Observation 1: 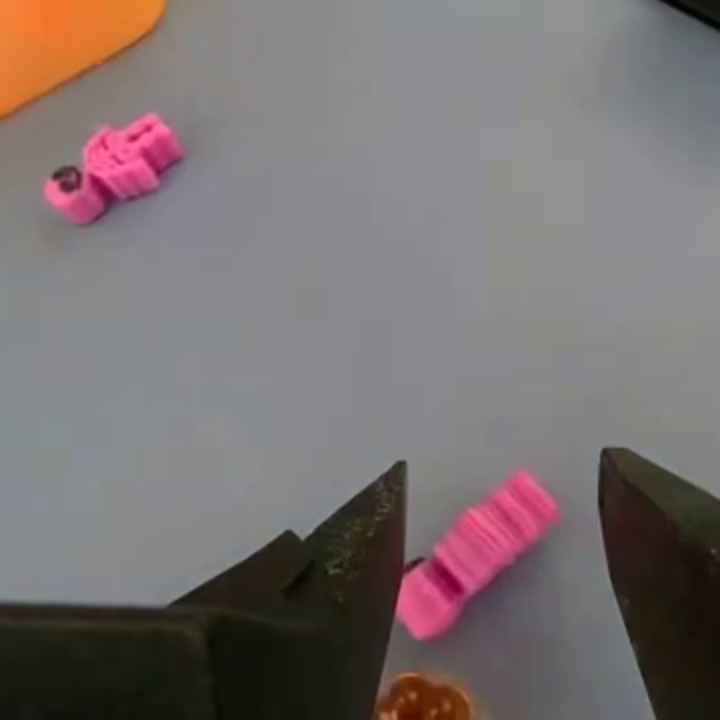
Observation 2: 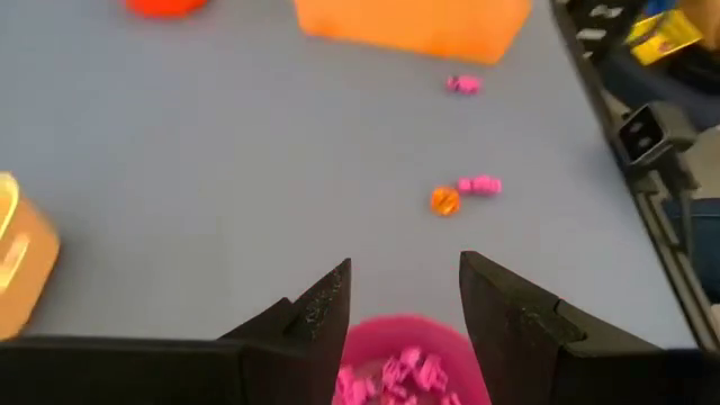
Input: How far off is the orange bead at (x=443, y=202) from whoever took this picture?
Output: 29.9 centimeters.
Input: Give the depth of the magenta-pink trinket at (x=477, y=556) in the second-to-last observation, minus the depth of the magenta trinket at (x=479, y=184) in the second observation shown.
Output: -19.0 centimeters.
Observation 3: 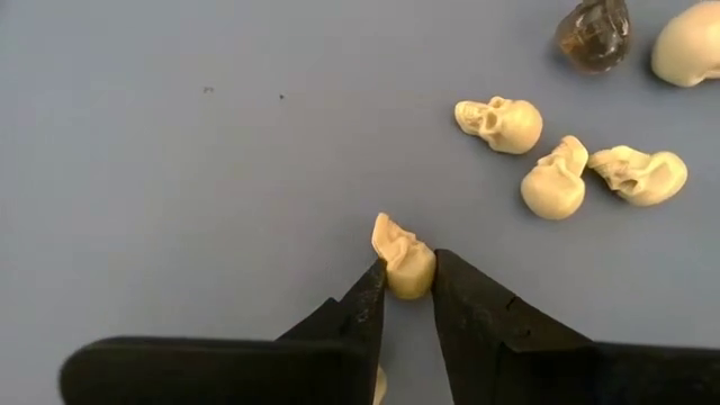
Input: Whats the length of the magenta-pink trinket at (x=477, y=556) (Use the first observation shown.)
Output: 3.5 centimeters.
